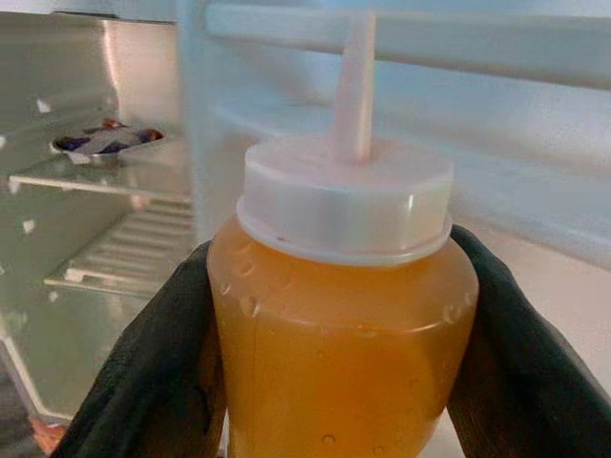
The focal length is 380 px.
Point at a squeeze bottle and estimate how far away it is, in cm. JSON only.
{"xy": [369, 255], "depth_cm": 5.8}
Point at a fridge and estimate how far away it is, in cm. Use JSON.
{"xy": [126, 223], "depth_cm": 70.3}
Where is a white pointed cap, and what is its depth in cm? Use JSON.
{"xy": [348, 197], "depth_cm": 5.4}
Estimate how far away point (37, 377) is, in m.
0.603
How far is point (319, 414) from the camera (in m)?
0.063
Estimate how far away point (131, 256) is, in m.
0.613
